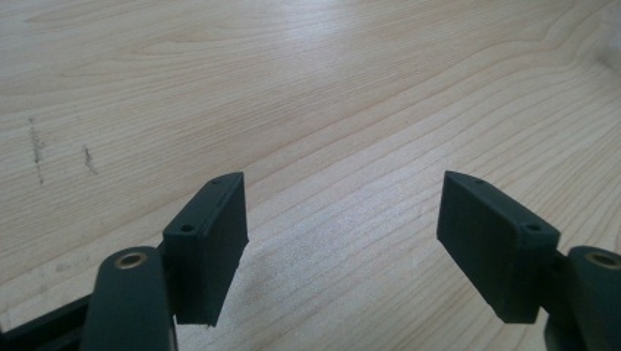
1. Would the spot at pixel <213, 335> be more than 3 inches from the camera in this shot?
yes
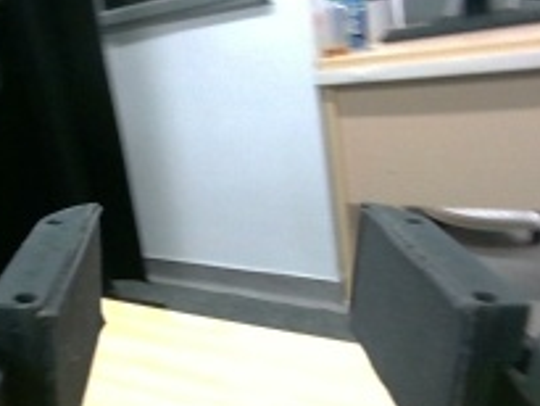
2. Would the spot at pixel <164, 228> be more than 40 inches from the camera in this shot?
yes
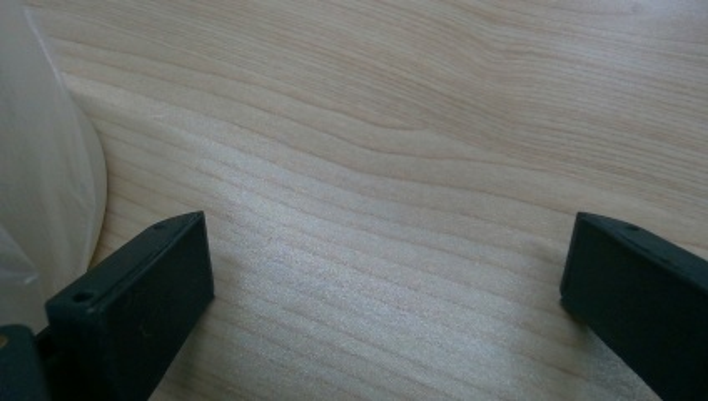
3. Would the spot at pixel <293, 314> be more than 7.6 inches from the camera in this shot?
no
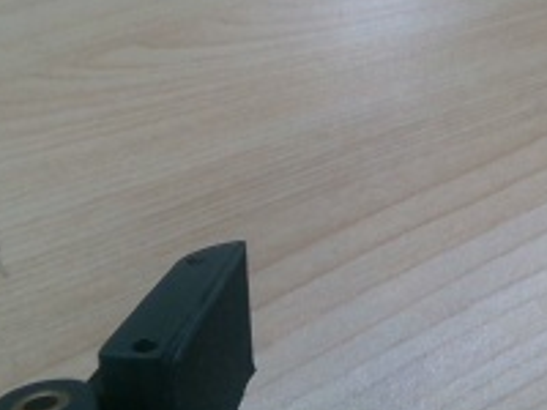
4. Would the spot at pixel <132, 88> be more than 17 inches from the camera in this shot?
no
